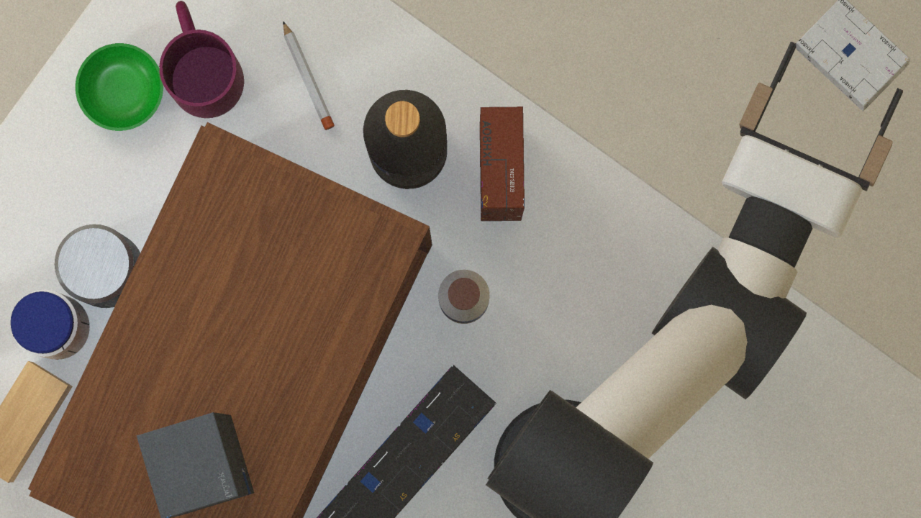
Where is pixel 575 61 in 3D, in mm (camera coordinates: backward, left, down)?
(-4033, -145, -248)

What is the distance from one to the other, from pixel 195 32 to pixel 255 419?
1.313ft

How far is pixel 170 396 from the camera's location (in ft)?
9.31

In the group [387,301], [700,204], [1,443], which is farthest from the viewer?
[700,204]

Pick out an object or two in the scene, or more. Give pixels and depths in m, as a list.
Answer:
- can (95, 264): 3.000 m
- jar (50, 324): 2.982 m

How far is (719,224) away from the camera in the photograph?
13.193 ft

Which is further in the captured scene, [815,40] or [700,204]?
[700,204]

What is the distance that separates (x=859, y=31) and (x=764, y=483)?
0.45m

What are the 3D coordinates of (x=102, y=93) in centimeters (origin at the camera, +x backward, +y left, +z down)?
(-311.6, 34.7, -16.1)

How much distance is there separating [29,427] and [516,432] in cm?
46.4

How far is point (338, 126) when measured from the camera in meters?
3.12

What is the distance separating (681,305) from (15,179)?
0.67 m

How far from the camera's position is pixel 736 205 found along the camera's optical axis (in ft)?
13.20

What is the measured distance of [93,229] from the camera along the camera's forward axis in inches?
118.20

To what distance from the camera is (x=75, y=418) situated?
283.7 cm

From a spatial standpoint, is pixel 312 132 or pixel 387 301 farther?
pixel 312 132

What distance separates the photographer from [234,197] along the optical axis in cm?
284.9

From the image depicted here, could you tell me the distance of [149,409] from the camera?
2.84 meters
